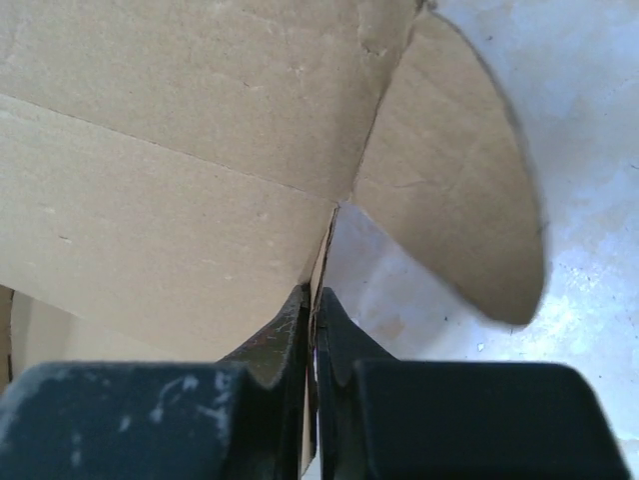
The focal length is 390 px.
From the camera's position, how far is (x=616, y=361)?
0.211m

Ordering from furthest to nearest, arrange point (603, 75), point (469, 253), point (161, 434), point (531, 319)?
1. point (469, 253)
2. point (531, 319)
3. point (603, 75)
4. point (161, 434)

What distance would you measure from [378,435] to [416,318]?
0.238m

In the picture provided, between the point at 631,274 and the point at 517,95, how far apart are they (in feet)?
0.366

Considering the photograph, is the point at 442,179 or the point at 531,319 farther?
the point at 442,179

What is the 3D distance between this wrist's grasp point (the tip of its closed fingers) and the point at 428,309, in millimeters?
130

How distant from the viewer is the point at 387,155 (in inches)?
9.80

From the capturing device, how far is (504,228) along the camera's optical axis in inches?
9.41

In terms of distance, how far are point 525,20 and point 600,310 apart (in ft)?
0.525

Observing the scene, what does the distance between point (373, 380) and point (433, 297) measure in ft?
0.752

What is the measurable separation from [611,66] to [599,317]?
0.130m

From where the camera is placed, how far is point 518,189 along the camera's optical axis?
9.17 inches

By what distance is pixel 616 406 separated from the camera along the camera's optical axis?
21.5cm

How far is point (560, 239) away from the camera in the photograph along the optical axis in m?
0.213

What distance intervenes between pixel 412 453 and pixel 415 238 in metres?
0.232

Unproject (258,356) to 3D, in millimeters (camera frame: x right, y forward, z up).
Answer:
(-12, 79, -23)

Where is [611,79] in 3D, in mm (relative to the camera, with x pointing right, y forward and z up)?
(145, 192, 81)

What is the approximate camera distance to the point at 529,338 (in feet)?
0.751

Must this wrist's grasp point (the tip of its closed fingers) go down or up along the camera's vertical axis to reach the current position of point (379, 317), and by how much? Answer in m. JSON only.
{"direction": "down", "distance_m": 0.031}

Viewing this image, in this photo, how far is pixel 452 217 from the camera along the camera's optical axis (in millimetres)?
249

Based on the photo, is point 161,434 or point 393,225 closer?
point 161,434

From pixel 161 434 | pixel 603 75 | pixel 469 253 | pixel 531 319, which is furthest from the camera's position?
pixel 469 253

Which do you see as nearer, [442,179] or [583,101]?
[583,101]

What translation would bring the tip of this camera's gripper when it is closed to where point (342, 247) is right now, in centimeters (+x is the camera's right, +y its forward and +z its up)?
(2.0, 12.4, 1.7)

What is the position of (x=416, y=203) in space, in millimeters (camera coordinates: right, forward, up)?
(62, 251, 25)

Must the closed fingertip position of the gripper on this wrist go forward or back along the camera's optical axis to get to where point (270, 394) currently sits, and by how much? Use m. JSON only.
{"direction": "back", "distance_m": 0.104}

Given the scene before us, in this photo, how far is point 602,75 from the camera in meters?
0.193
